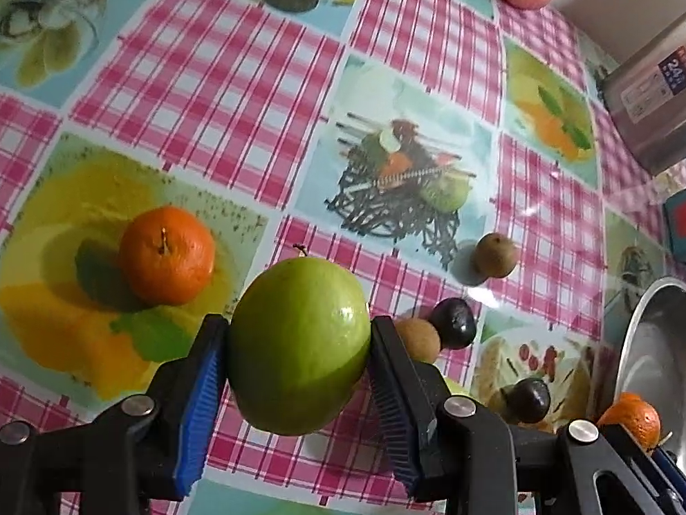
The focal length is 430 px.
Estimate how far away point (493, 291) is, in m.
0.220
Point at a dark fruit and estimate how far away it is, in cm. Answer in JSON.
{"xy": [452, 318], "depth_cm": 18.4}
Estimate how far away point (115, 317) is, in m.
0.165
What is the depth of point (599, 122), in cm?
32.1
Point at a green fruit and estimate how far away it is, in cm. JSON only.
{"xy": [299, 336], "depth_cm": 9.6}
